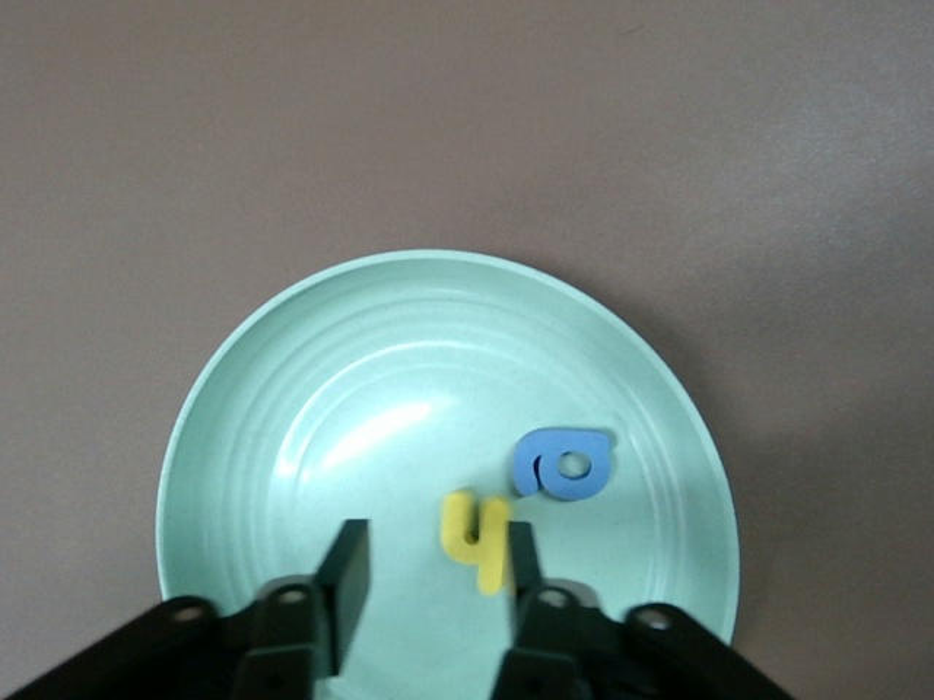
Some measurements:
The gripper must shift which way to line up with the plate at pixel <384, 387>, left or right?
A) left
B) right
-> A
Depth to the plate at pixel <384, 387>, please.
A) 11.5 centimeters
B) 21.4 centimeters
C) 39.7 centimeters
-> B
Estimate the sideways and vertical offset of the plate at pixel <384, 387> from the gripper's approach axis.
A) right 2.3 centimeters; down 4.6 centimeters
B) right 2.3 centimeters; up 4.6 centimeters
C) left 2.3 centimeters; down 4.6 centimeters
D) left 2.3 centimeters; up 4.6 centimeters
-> D
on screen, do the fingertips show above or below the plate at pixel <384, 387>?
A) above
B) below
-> B
